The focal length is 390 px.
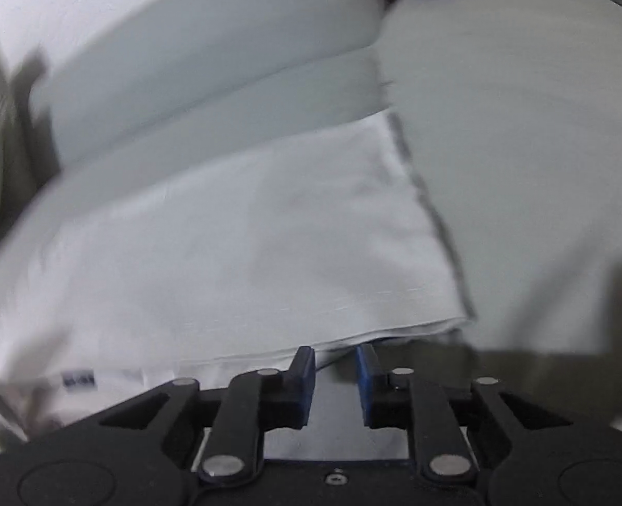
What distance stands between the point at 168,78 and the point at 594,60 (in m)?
0.686

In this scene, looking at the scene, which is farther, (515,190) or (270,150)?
(270,150)

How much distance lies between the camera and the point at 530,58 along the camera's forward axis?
24.1 cm

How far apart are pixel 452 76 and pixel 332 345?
259 millimetres

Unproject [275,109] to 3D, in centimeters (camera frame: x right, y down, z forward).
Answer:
(-4.7, -18.3, 47.4)

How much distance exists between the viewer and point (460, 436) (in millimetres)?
63

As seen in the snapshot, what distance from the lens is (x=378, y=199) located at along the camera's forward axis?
246 mm

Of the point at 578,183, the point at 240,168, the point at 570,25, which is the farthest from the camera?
the point at 240,168

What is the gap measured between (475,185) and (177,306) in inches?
7.89

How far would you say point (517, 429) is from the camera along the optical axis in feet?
0.200

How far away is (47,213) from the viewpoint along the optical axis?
2.084 feet

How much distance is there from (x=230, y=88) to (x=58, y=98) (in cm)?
46.7

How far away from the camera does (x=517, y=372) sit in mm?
139

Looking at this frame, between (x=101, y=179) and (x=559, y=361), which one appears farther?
(x=101, y=179)

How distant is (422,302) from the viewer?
0.176 m

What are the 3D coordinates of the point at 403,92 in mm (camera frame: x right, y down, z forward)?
(89, -159, 353)

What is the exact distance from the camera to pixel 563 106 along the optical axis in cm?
19.4
